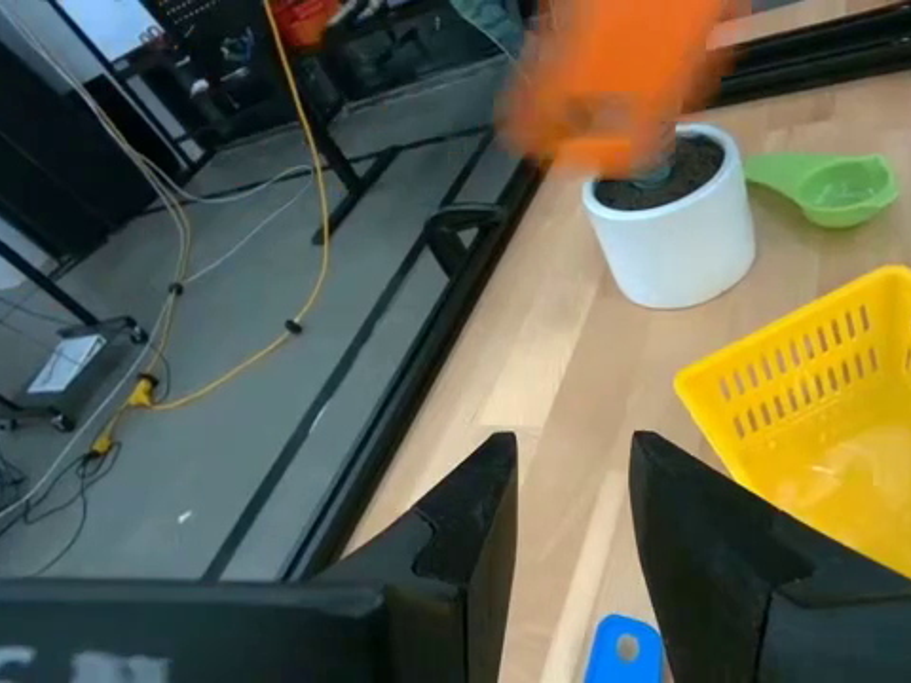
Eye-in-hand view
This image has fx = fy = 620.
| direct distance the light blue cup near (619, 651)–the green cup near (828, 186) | 306 mm |
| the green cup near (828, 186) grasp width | 72 mm |
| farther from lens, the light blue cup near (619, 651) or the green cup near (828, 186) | the green cup |
